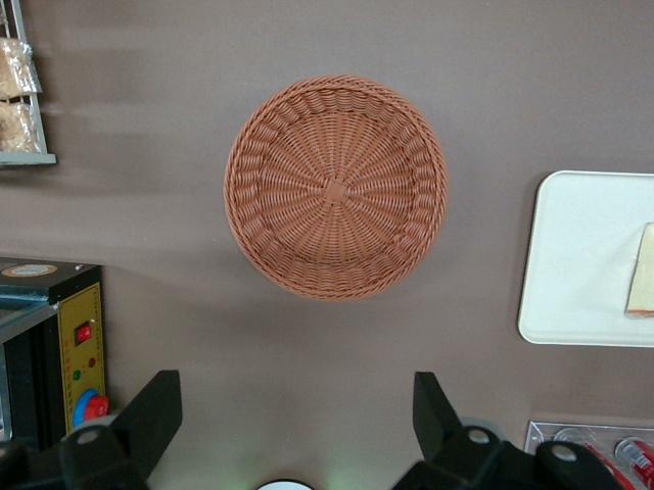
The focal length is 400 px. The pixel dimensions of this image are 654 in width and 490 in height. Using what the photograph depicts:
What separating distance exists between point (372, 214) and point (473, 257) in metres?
0.169

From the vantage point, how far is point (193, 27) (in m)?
0.526

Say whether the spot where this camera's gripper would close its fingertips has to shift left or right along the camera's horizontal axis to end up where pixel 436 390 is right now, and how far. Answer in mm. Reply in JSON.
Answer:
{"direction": "right", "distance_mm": 47}

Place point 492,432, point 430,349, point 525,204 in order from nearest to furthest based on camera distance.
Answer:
point 492,432, point 525,204, point 430,349

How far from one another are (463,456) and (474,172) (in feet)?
1.729

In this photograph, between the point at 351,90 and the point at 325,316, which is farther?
the point at 325,316

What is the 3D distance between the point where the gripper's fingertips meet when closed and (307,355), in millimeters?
479

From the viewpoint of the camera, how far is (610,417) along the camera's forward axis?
2.130 ft

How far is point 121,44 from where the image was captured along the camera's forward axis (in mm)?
532

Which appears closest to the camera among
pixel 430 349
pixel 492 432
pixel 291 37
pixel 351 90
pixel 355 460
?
pixel 492 432

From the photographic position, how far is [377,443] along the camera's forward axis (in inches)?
26.05

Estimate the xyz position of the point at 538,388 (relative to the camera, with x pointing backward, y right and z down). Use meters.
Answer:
(-0.639, 0.338, 0.224)

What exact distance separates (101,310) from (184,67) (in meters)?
0.377

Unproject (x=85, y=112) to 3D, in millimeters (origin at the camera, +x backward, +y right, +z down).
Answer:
(-550, -342, -193)

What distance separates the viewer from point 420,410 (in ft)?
0.444

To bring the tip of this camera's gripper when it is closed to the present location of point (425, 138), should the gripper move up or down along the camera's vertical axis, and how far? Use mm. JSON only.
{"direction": "up", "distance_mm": 194}

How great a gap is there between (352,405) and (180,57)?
22.83 inches

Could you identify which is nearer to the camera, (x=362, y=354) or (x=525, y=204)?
(x=525, y=204)

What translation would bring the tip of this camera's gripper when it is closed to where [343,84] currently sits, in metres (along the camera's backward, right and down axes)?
(-0.324, 0.029, -0.258)

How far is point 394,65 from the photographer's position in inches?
21.09

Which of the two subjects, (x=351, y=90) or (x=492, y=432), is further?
(x=351, y=90)

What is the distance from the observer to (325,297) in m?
0.549

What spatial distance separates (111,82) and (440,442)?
0.614 meters

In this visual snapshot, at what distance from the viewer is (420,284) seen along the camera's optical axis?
23.69 inches

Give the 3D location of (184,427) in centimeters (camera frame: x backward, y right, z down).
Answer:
(-65.6, -24.2, 29.5)

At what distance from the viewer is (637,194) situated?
570 mm

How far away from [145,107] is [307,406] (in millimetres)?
515
